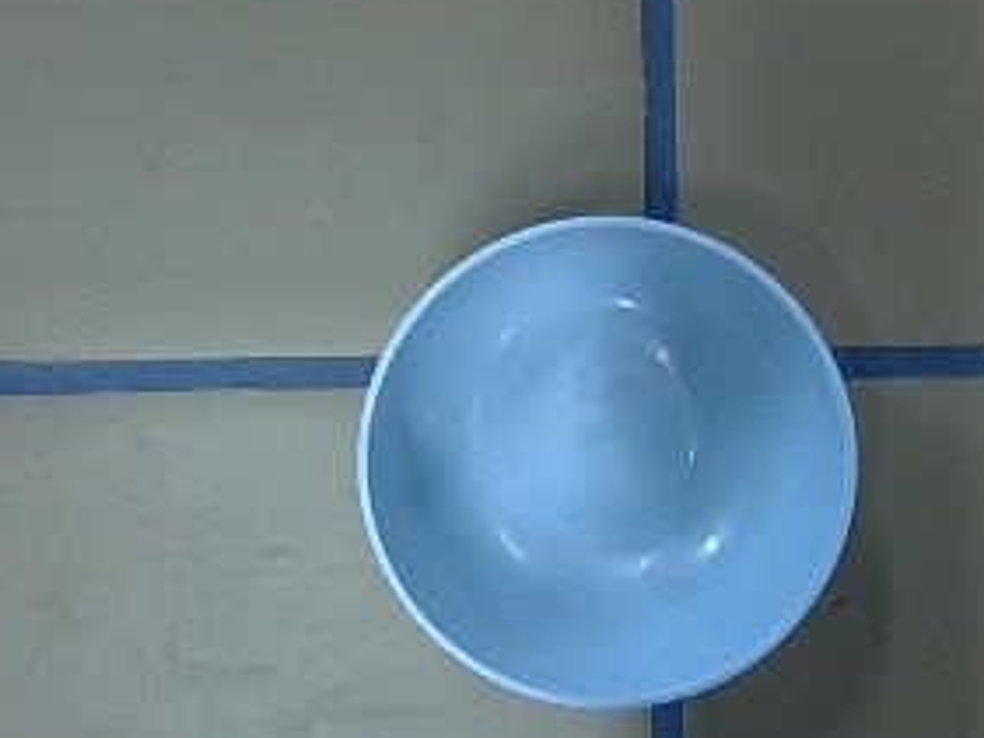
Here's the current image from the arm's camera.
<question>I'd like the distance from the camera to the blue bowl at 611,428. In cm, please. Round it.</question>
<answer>49 centimetres.</answer>
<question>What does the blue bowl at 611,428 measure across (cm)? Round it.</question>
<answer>14 centimetres.</answer>
